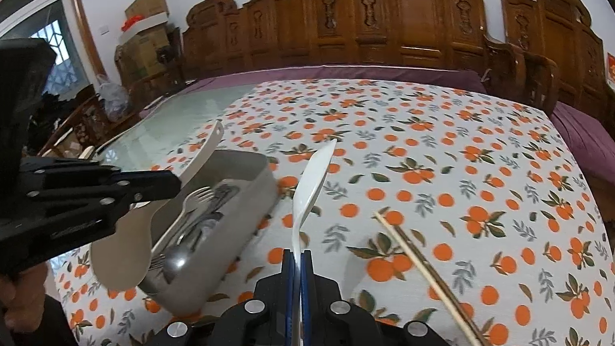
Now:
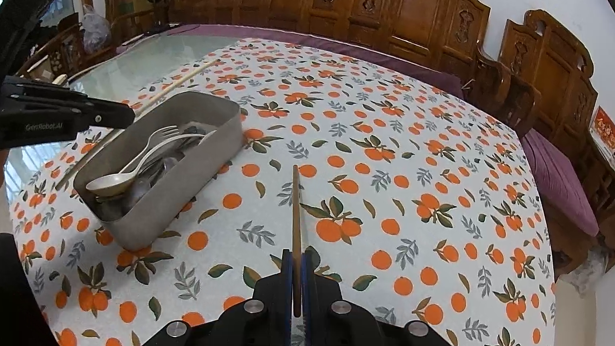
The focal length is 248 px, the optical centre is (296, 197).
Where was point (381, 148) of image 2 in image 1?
[418, 169]
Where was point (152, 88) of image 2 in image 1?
[180, 150]
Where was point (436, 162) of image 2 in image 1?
[476, 170]
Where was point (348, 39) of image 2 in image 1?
[360, 61]
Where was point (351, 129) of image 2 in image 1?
[385, 156]
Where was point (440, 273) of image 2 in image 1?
[501, 288]
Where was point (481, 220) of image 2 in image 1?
[533, 219]
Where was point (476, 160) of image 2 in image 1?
[515, 155]
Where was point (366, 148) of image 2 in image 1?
[403, 172]
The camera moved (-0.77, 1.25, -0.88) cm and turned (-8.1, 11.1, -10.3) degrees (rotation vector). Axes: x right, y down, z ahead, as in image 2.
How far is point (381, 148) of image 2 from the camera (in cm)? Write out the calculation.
Same point in image 1: (418, 169)
Lens distortion: too large to triangulate
Estimated depth ≈ 32.9 cm
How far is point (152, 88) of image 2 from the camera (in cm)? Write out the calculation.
Same point in image 1: (180, 150)
Lens distortion: too large to triangulate
Estimated depth ≈ 43.2 cm
